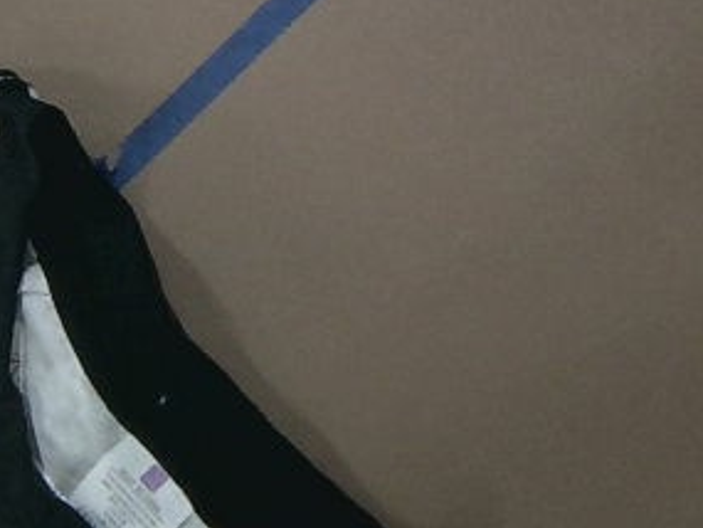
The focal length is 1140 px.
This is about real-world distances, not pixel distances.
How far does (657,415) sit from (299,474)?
0.278 feet

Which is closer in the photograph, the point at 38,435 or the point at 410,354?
the point at 410,354

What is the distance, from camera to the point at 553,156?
272 mm

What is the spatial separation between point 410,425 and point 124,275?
0.275 feet

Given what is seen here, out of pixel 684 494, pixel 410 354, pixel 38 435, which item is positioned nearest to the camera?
pixel 684 494

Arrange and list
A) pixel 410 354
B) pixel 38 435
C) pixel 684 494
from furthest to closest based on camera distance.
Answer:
pixel 38 435 → pixel 410 354 → pixel 684 494

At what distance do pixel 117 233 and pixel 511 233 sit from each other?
103mm

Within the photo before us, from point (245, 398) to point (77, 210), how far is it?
0.225 feet

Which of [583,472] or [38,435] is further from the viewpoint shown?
[38,435]

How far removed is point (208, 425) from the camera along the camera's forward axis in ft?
0.95

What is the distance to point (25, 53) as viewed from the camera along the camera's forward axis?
1.041 feet

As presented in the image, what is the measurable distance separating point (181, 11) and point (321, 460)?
124 mm

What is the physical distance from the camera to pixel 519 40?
277 mm

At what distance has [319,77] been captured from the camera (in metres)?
0.29

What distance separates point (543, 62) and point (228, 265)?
0.10m

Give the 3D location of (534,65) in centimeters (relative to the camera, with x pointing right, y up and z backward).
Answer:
(4.5, 4.9, -27.6)

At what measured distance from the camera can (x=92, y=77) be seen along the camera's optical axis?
1.019 feet

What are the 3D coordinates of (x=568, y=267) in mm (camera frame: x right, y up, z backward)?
(51, -1, -269)

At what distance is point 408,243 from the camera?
280 mm

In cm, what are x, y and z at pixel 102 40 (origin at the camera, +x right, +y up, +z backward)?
(-6.9, 6.2, -31.1)

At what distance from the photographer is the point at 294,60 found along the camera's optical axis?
0.964 feet

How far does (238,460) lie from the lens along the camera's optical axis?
285 mm
